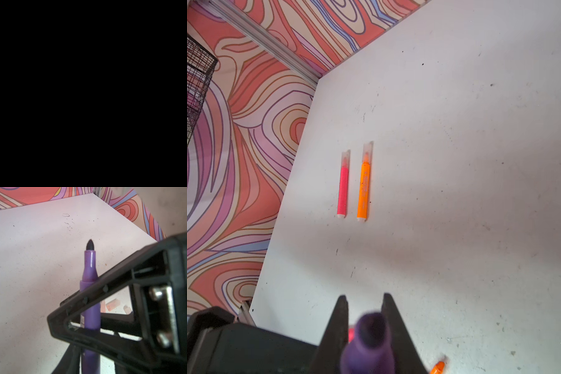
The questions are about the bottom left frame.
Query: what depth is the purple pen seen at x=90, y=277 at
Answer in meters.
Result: 0.08 m
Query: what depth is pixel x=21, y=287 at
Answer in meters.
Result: 0.26 m
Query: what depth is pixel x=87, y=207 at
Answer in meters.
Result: 0.51 m
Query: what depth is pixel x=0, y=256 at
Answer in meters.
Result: 0.29 m
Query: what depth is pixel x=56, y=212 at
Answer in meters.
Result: 0.43 m
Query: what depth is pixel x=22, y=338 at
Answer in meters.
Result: 0.21 m
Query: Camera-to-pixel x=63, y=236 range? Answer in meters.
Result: 0.37 m
